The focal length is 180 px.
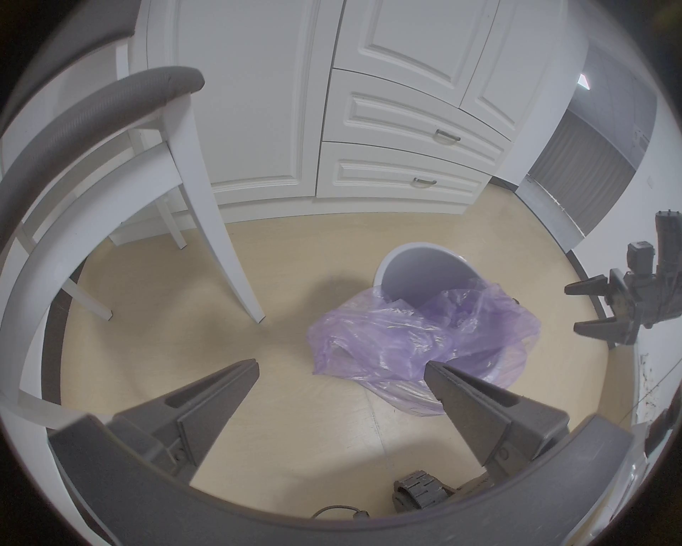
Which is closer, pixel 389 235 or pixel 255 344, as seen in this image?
pixel 255 344

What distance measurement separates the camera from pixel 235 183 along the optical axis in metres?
0.446

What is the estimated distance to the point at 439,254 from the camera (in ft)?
0.972

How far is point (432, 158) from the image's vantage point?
0.527 meters

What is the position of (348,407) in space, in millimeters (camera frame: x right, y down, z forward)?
(16, 279, 333)

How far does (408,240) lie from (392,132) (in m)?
0.369

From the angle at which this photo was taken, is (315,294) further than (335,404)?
Yes

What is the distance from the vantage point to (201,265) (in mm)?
454

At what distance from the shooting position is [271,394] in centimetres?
32.2

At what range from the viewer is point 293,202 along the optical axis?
566 millimetres

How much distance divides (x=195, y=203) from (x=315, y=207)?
1.647 ft

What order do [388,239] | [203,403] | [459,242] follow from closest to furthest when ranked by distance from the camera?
[203,403]
[388,239]
[459,242]

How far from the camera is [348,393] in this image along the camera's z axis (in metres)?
0.350

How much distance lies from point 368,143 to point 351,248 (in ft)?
1.043

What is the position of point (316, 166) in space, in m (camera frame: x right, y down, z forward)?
(-0.069, -0.304, 0.476)

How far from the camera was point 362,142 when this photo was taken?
0.443 meters

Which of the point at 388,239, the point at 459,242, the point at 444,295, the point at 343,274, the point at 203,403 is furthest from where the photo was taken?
the point at 459,242

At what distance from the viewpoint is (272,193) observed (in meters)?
0.512

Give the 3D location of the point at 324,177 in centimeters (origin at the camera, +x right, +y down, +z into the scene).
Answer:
(-4.8, -29.0, 51.3)

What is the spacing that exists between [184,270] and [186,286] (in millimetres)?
60

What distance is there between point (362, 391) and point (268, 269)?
15.11 inches

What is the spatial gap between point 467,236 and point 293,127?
83.1cm

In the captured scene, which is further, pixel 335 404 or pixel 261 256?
pixel 261 256
